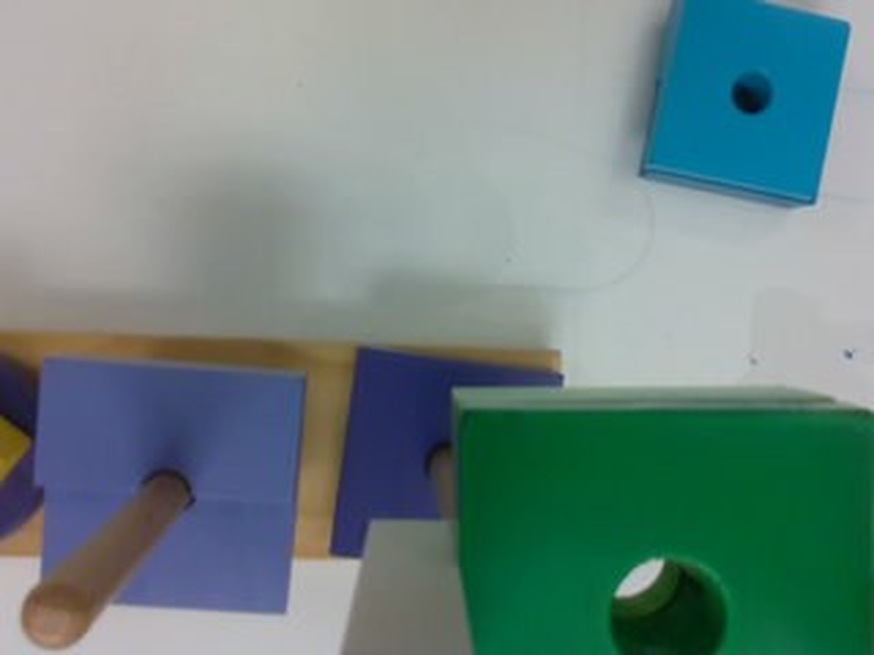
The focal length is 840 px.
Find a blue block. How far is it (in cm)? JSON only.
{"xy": [746, 83], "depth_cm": 34.1}
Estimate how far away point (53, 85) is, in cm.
33.5
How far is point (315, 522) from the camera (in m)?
0.331
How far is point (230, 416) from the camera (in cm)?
25.7
